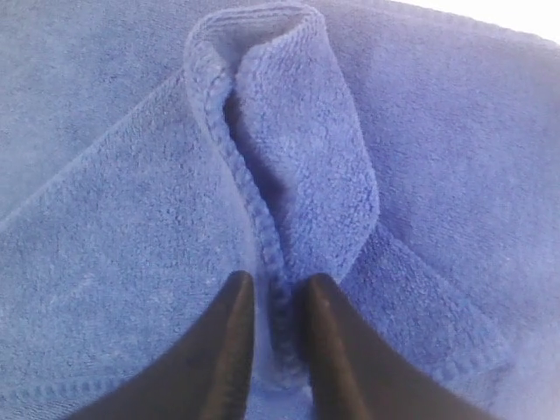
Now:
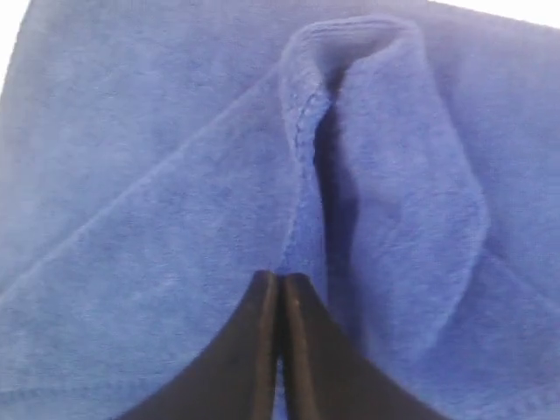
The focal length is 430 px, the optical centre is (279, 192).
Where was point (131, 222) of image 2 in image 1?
[45, 222]
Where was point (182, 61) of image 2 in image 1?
[95, 53]
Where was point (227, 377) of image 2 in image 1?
on the gripper
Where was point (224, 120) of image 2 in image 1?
[140, 113]
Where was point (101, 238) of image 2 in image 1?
[14, 240]
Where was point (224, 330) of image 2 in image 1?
on the gripper
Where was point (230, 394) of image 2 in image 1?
on the gripper
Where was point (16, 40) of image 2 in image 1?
out of view
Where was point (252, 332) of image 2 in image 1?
on the gripper
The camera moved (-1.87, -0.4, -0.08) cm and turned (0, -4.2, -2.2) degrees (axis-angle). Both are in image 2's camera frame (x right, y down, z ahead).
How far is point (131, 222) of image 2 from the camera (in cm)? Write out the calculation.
Match in image 1: (45, 222)
Lens distortion: small
Corrected for the turn = (45, 222) rotated by (0, 4.2, 2.2) degrees = (83, 213)
Disparity in x = 83 − 131 = -48 px
Pixels from centre = 83 − 279 = -196 px
Depth = (focal length × move right − pixels from centre × move ahead) ÷ disparity = (430 × (-1.87) − (-196) × (-0.08)) ÷ (-48) = (-804.1 − 15.68) ÷ (-48) = -819.78 ÷ (-48) = 17.1 cm
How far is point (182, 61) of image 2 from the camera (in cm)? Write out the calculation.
Match in image 1: (95, 53)
Lens distortion: small
Corrected for the turn = (95, 53) rotated by (0, 4.2, 2.2) degrees = (136, 51)
Disparity in x = 136 − 182 = -46 px
Pixels from centre = 136 − 279 = -143 px
Depth = (focal length × move right − pixels from centre × move ahead) ÷ disparity = (430 × (-1.87) − (-143) × (-0.08)) ÷ (-46) = (-804.1 − 11.44) ÷ (-46) = -815.54 ÷ (-46) = 17.7 cm
